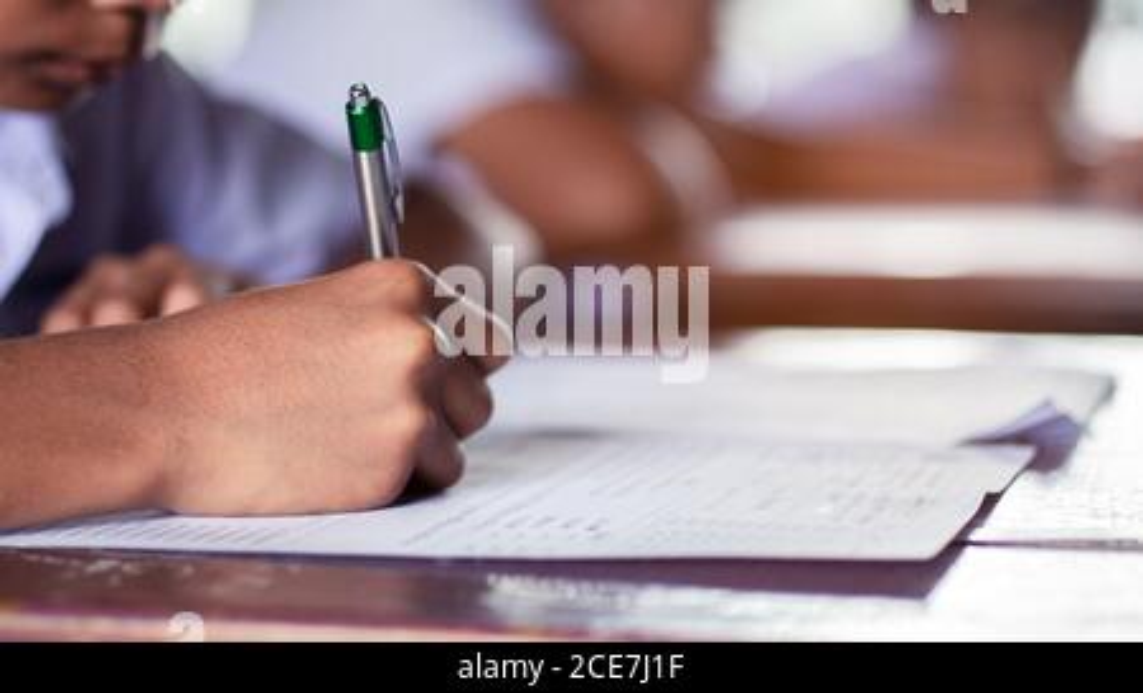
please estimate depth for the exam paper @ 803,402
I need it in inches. About 39.3 in.
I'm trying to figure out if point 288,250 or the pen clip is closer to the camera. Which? The pen clip.
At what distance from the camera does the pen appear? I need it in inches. About 33.5 in.
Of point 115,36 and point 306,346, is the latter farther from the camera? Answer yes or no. No.
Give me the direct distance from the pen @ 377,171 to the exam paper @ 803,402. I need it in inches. About 8.5 in.
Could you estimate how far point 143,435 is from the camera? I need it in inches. About 30.3 in.
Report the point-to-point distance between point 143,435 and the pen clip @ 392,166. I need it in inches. About 5.3 in.
